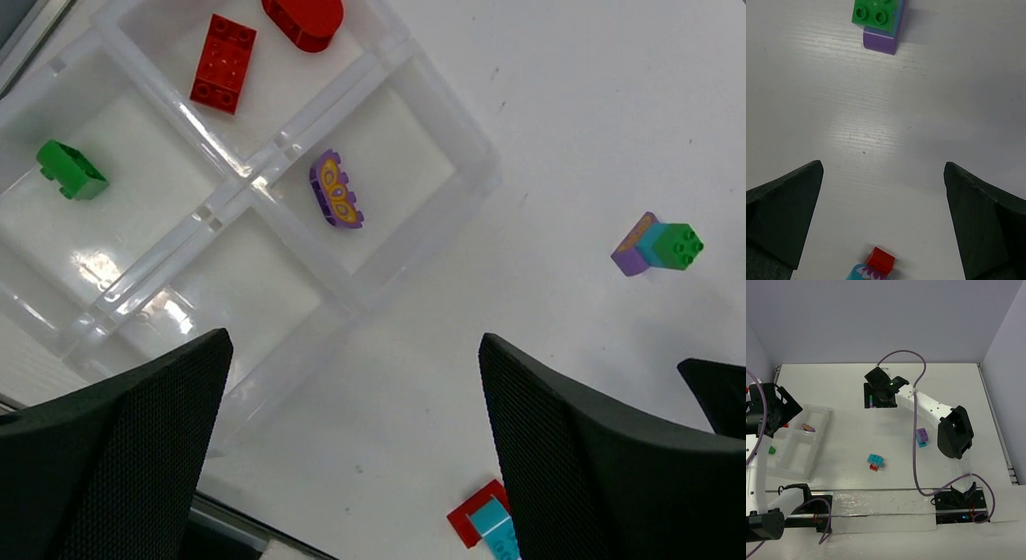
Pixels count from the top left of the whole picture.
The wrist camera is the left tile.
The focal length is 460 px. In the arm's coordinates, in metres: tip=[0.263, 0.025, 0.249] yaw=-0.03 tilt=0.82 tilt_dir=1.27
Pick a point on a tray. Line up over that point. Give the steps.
Tray: at (465, 149)
Spot straight below the gripper: (287, 274)
Gap right in the picture ~ 0.144 m
Gap up in the picture ~ 0.105 m
Picture right, in the arm's axes = (cos(yaw), sin(yaw)) = (cos(-0.03), sin(-0.03)) = (1.000, -0.030)
Picture up, in the arm's axes = (-sin(yaw), cos(yaw)) = (0.030, 1.000)
Move = gap right * picture right + gap up * picture up = 0.144 * (1.000, -0.030) + 0.105 * (0.030, 1.000) = (0.147, 0.101) m
New position = tip + move = (0.263, 0.025) + (0.147, 0.101) = (0.410, 0.126) m
Distance to move = sqrt(0.147**2 + 0.101**2) = 0.178 m
Lined up before the move (within 0.02 m)? 0.178 >= 0.02, so no
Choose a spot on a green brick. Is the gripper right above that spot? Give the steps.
Green brick: at (70, 169)
Spot straight below the gripper: (287, 274)
Gap right in the picture ~ -0.142 m
Gap up in the picture ~ 0.074 m
Picture right, in the arm's axes = (cos(yaw), sin(yaw)) = (cos(-0.03), sin(-0.03)) = (1.000, -0.030)
Picture up, in the arm's axes = (-sin(yaw), cos(yaw)) = (0.030, 1.000)
Move = gap right * picture right + gap up * picture up = -0.142 * (1.000, -0.030) + 0.074 * (0.030, 1.000) = (-0.140, 0.078) m
New position = tip + move = (0.263, 0.025) + (-0.140, 0.078) = (0.123, 0.103) m
Distance to move = sqrt((-0.140)**2 + 0.078**2) = 0.160 m
Lined up (within 0.02 m)? 0.160 >= 0.02, so no
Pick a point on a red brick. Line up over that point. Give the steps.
Red brick: at (223, 62)
Spot straight below the gripper: (287, 274)
Gap right in the picture ~ -0.048 m
Gap up in the picture ~ 0.156 m
Picture right, in the arm's axes = (cos(yaw), sin(yaw)) = (cos(-0.03), sin(-0.03)) = (1.000, -0.030)
Picture up, in the arm's axes = (-sin(yaw), cos(yaw)) = (0.030, 1.000)
Move = gap right * picture right + gap up * picture up = -0.048 * (1.000, -0.030) + 0.156 * (0.030, 1.000) = (-0.043, 0.157) m
New position = tip + move = (0.263, 0.025) + (-0.043, 0.157) = (0.220, 0.182) m
Distance to move = sqrt((-0.043)**2 + 0.157**2) = 0.163 m
Lined up before the move (within 0.02 m)? 0.163 >= 0.02, so no
